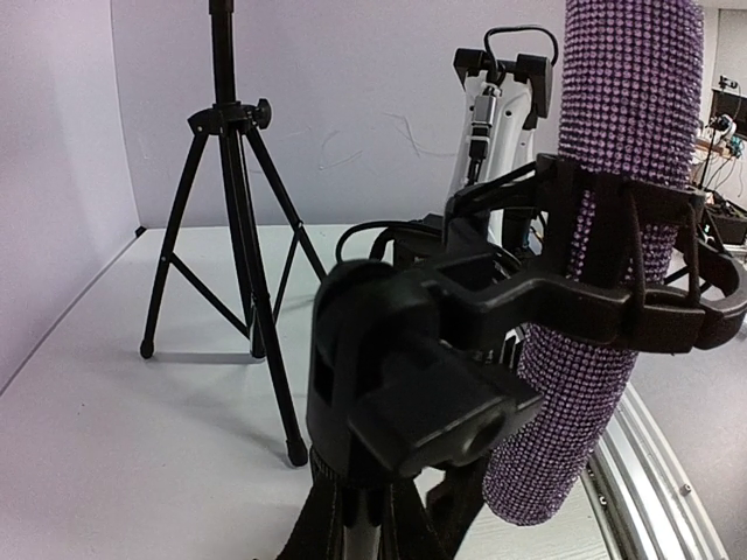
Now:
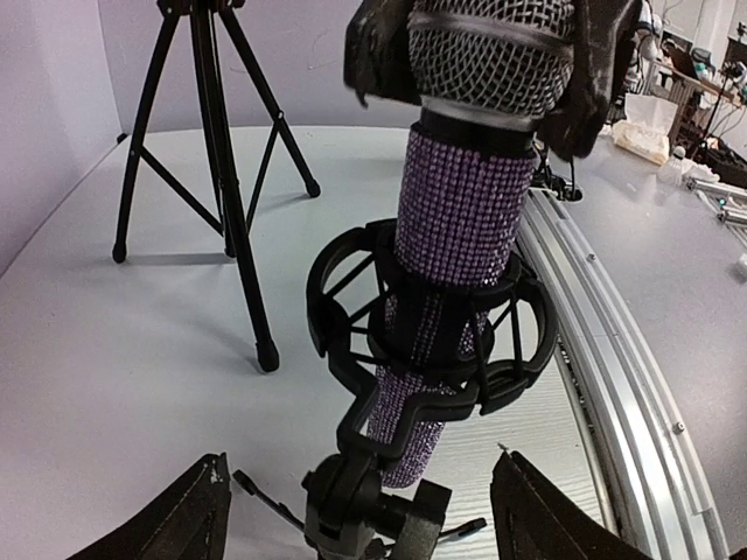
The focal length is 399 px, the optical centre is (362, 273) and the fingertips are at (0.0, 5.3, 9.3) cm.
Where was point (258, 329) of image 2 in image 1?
[288, 428]
